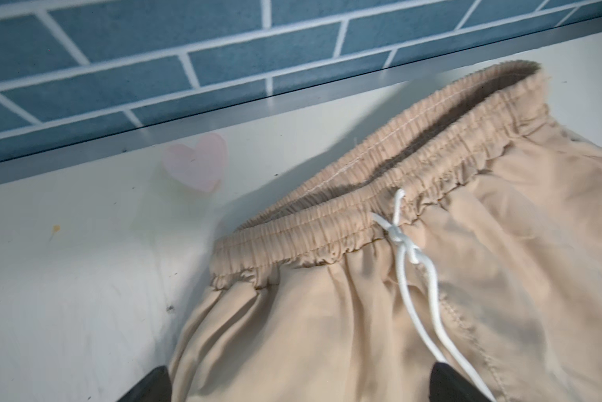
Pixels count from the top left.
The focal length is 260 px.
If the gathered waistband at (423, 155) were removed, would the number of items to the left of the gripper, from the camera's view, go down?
No

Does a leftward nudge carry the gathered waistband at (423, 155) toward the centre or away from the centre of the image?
Toward the centre

